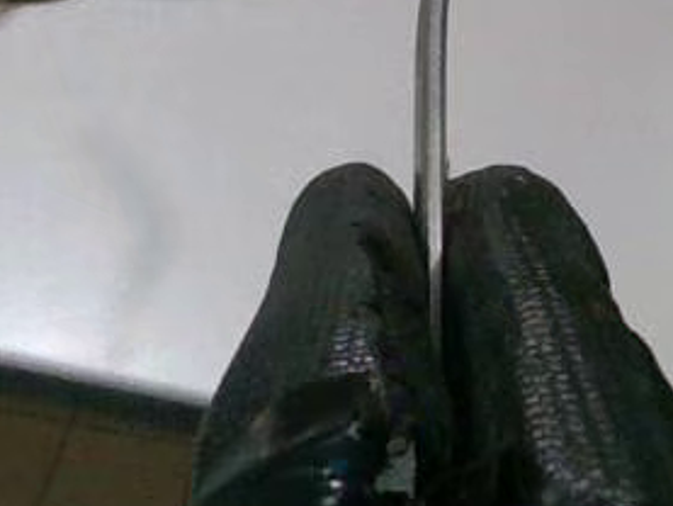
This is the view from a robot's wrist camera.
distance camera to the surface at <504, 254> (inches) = 3.0
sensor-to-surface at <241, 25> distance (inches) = 15.0
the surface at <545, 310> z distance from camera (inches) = 2.8
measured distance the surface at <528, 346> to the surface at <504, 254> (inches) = 0.4
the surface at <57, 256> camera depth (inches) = 10.8
